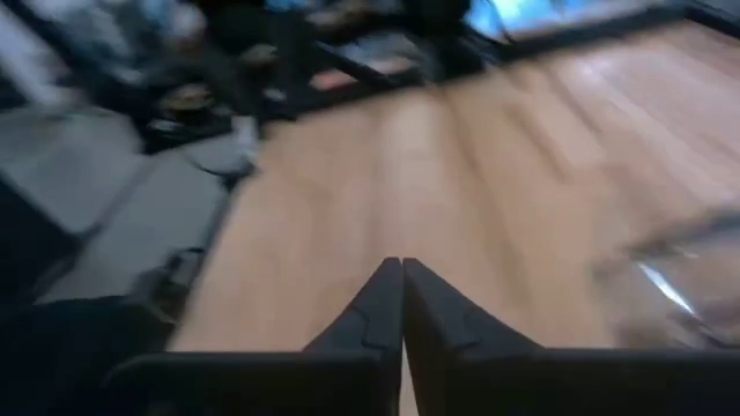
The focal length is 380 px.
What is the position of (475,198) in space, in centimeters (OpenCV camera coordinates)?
(11.7, -1.4, 40.6)

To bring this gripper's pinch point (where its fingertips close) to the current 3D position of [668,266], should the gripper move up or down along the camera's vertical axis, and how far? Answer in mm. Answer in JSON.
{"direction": "down", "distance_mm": 25}

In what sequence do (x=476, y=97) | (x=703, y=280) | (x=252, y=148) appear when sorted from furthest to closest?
(x=252, y=148), (x=476, y=97), (x=703, y=280)

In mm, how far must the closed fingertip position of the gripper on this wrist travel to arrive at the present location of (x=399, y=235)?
286

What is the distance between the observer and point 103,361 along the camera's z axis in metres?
0.371

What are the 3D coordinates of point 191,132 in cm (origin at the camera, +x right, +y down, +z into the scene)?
(-34.7, -15.6, 73.9)

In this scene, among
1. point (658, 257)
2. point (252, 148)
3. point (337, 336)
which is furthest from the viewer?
point (252, 148)

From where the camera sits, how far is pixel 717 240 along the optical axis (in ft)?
0.971

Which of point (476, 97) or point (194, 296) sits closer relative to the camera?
point (194, 296)

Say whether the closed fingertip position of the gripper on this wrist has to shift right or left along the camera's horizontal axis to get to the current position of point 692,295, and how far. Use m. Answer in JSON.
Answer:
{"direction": "right", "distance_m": 0.225}

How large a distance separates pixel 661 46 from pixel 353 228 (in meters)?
0.533

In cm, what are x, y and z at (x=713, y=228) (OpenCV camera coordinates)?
(28.5, 1.4, 30.5)

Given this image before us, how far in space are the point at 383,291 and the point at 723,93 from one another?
56.0 centimetres

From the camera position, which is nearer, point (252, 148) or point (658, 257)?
point (658, 257)

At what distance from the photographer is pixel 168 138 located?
743mm

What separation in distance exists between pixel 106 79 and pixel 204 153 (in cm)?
20.7

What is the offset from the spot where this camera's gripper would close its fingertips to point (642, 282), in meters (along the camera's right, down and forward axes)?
(0.201, 0.036, 0.177)

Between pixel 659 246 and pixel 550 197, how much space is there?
3.97 inches

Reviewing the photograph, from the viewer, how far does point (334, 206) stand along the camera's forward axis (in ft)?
1.513

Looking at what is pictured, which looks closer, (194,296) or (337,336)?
(337,336)

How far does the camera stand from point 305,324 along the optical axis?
13.36 inches

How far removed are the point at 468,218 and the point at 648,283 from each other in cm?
15.7

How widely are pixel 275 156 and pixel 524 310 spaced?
0.440 meters

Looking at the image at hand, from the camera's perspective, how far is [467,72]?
638 mm

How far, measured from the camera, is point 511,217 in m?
0.370

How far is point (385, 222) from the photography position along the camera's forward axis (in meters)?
0.415

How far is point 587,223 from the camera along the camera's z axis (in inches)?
13.43
